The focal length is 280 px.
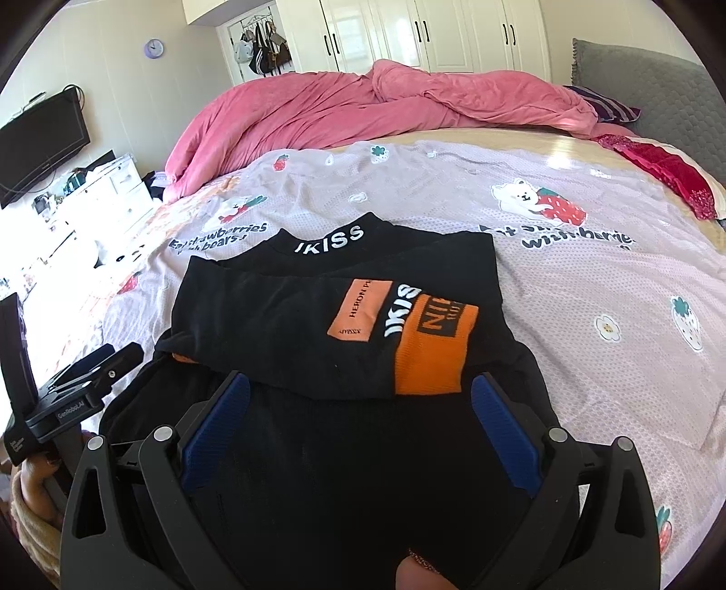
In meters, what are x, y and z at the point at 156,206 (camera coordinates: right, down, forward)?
(-1.318, -0.592, 1.366)

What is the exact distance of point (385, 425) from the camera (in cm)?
17.4

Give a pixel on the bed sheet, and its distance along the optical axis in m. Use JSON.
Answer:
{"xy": [590, 294], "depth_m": 0.215}

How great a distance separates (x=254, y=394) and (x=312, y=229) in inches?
10.61

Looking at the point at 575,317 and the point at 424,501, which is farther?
the point at 575,317

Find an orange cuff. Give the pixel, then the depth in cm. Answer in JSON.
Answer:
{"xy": [431, 350], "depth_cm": 19.7}

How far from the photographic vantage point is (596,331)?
0.611 ft

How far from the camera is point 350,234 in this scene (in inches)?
13.69

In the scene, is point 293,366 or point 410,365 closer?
point 410,365

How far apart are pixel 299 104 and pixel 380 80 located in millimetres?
380

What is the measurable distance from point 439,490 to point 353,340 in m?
0.136

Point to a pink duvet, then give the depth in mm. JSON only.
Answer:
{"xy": [340, 109], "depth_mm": 864}

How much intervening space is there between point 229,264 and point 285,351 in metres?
0.212

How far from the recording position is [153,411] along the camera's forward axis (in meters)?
0.201

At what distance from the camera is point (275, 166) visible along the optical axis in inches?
26.87

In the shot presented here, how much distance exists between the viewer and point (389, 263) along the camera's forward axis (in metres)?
0.298

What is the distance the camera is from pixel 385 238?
33.0cm

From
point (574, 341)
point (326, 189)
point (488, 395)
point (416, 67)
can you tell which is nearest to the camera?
point (488, 395)

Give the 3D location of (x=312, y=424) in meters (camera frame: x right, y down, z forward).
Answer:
(-0.035, 0.091, 0.184)

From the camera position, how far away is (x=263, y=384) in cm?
21.7
